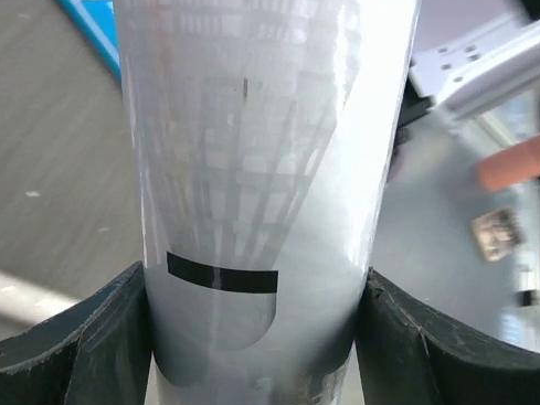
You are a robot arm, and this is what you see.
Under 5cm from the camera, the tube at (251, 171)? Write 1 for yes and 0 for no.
0
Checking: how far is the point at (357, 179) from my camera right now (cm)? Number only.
9.5
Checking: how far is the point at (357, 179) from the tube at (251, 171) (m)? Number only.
0.024
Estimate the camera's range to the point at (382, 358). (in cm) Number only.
10.4
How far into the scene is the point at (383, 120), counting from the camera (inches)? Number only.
3.7
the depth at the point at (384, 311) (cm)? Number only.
10.3
